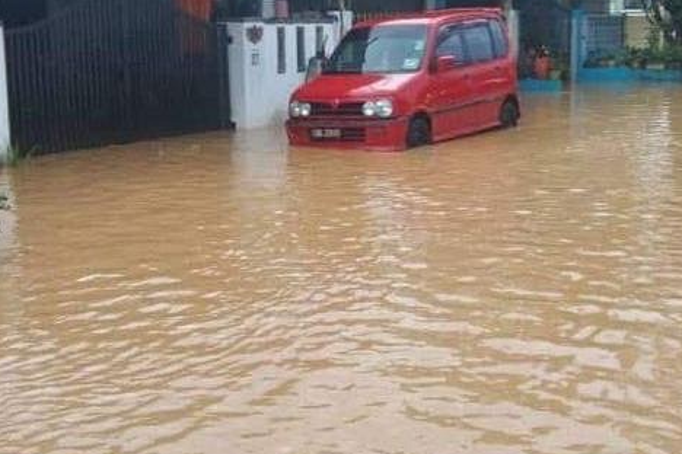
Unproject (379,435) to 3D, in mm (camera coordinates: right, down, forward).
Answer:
(165, 891, 4918)

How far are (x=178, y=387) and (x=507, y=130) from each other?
11636mm

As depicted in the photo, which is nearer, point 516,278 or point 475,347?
point 475,347

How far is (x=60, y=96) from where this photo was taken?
14377 millimetres

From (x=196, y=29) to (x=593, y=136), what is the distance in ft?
19.4

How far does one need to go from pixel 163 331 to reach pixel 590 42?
2374 centimetres

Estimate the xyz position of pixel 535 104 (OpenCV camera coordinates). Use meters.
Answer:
(3.64, -2.31, 21.41)

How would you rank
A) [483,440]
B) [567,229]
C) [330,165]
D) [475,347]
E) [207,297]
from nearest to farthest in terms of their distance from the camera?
[483,440], [475,347], [207,297], [567,229], [330,165]

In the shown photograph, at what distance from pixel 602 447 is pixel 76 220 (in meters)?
6.22

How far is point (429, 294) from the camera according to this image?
7.23 meters

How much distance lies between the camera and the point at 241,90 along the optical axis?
1712cm

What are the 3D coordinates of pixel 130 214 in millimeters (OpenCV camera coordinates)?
(-1869, -111, 10175)

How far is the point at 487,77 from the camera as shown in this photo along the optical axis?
1566 cm

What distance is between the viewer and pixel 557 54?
2689 cm

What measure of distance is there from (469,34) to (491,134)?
152 cm

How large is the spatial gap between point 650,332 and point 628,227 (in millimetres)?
3148

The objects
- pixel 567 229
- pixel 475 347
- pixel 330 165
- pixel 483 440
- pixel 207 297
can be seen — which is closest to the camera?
pixel 483 440

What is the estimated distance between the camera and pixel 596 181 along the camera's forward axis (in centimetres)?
1186

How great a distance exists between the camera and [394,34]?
582 inches

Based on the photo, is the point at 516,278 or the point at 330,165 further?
the point at 330,165

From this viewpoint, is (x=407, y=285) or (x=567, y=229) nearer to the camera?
(x=407, y=285)

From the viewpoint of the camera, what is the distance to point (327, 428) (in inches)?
198

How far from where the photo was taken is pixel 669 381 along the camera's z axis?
551 cm
